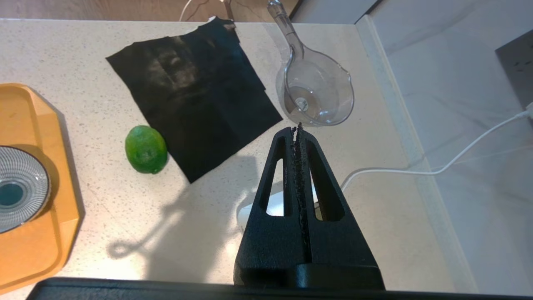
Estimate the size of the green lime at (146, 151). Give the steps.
Real size ≈ 7.6 cm
Edges: (146, 125), (146, 173)
Apparent size = 173 - 125 = 48 px
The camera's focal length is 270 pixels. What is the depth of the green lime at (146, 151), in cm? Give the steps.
Distance from the camera = focal length × real size / apparent size = 270 × 7.6 / 48 = 42.8 cm
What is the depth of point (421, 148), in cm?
71.3
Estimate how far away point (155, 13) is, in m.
1.45
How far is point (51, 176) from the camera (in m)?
0.39
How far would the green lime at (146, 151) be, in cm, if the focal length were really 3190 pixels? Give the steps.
Distance from the camera = focal length × real size / apparent size = 3190 × 7.6 / 48 = 505.1 cm
